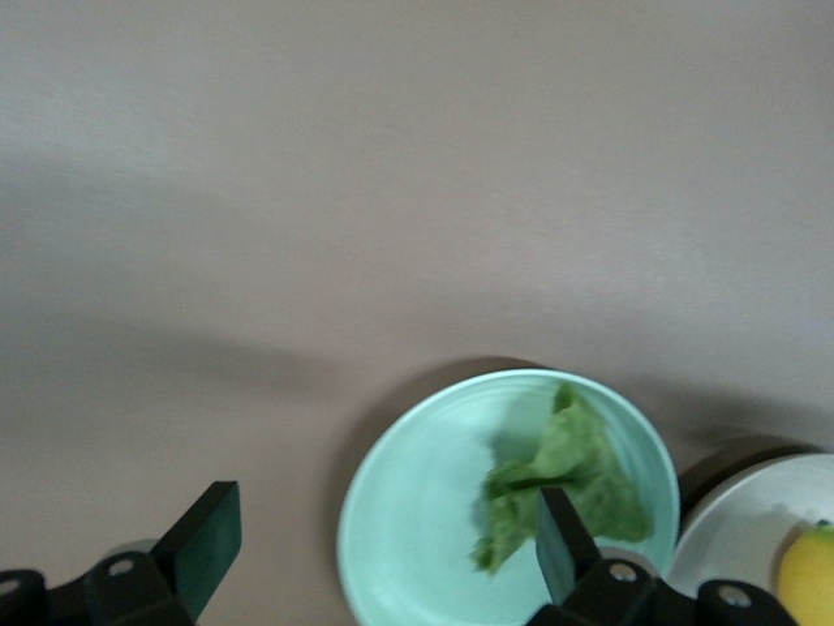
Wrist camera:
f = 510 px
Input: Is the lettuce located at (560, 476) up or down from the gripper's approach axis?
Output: Down.
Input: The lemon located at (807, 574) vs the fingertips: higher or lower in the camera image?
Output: Lower.
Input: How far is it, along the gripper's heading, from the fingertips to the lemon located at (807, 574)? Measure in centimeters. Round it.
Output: 12 centimeters.
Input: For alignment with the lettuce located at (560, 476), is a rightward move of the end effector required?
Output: Yes.
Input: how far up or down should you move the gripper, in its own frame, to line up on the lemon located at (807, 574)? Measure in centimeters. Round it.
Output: Down 10 centimeters.
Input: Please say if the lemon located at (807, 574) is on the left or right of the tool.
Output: Right.
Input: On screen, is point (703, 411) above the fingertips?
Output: Yes.
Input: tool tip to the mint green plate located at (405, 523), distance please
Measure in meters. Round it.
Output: 0.14 meters.
